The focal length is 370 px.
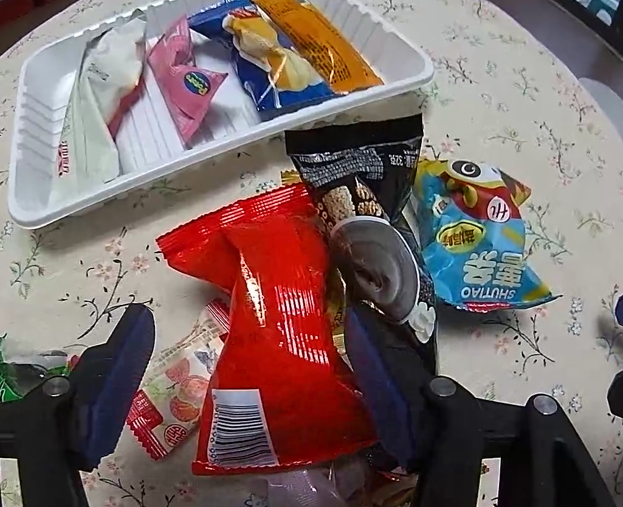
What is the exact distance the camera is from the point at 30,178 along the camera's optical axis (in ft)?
0.615

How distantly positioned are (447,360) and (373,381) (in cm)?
9.7

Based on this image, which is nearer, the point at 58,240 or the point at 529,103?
the point at 58,240

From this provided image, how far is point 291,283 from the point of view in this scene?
144 mm

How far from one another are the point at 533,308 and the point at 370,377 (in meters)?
0.143

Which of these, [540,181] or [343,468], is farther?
[540,181]

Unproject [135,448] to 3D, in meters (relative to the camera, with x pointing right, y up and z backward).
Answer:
(-0.076, -0.092, -0.142)

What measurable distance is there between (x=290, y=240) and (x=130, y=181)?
0.307 ft

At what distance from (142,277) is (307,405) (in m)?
0.106

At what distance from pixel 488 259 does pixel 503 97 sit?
0.523 feet

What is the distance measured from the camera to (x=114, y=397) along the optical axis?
0.239 feet

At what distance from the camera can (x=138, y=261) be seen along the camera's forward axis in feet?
0.594

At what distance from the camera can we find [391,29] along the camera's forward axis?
254mm

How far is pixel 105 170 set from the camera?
19.9 centimetres

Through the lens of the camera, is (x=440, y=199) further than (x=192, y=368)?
Yes

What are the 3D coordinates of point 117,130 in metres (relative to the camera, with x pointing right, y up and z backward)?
(-0.129, 0.082, -0.218)

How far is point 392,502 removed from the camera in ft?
0.437

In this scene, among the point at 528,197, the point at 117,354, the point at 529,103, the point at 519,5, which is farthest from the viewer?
the point at 519,5

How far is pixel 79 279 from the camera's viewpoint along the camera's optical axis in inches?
6.83

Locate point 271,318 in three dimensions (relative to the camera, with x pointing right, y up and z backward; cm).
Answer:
(-1.4, -2.4, -13.5)

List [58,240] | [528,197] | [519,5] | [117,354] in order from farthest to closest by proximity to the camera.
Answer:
[519,5] → [528,197] → [58,240] → [117,354]

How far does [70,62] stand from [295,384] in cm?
32.6

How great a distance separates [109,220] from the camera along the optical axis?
0.623 feet
